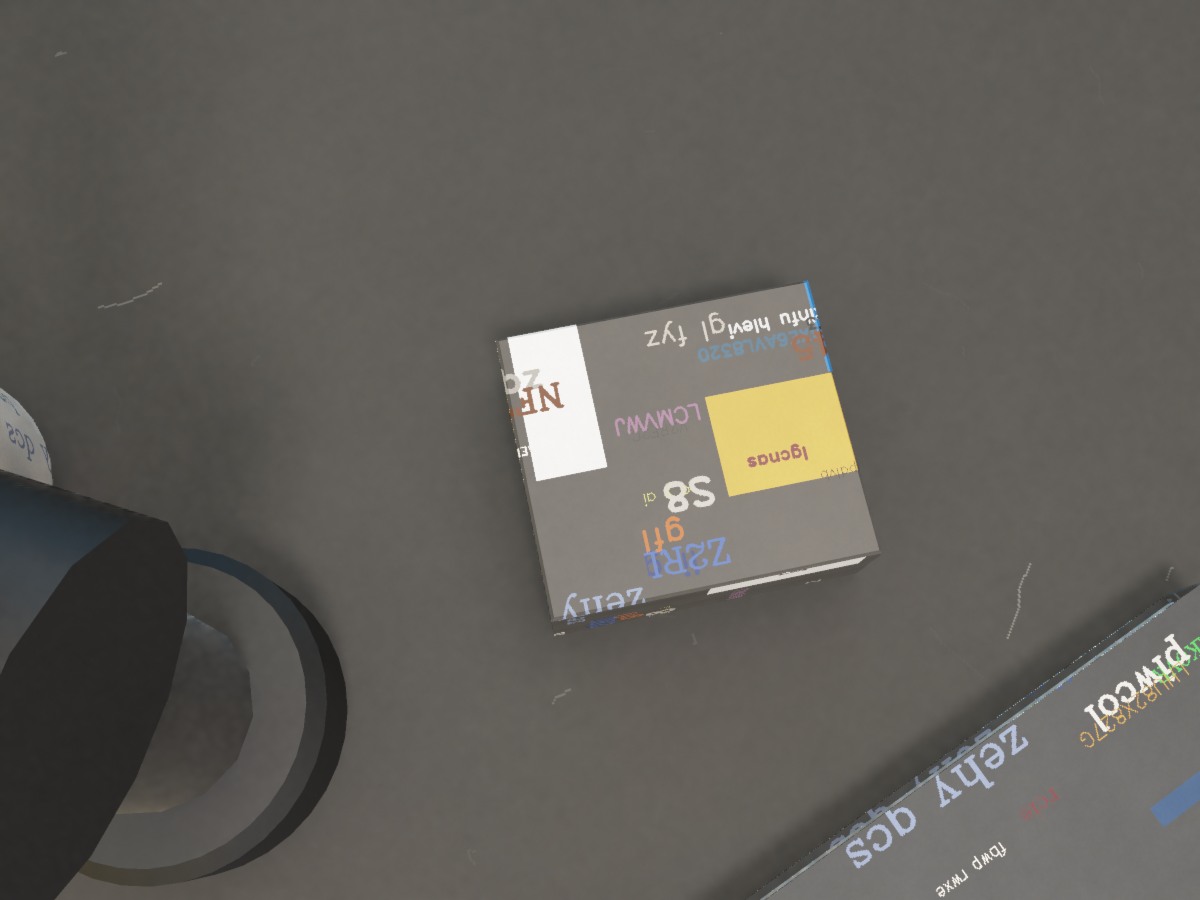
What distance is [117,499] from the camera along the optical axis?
335mm

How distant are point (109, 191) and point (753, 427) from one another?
0.200 metres

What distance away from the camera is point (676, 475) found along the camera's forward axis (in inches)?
12.13

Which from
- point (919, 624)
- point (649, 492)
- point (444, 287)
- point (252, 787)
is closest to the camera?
point (252, 787)

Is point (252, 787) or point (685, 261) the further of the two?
point (685, 261)

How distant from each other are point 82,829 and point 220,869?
0.114m

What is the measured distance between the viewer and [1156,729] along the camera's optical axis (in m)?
0.303

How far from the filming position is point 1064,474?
34.2 centimetres

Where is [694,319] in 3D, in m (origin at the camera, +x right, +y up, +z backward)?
(0.024, 0.034, -0.319)

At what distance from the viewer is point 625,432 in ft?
1.020

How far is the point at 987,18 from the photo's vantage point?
38.0cm

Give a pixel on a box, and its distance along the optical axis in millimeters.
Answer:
(685, 457), 309 millimeters

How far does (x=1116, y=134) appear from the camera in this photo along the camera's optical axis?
14.57 inches

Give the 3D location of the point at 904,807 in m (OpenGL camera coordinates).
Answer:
(0.073, -0.086, -0.298)

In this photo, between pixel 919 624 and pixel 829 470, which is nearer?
pixel 829 470

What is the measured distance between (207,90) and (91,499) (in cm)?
22.9

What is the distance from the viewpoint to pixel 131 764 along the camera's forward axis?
0.628 feet

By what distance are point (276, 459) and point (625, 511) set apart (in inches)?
4.00
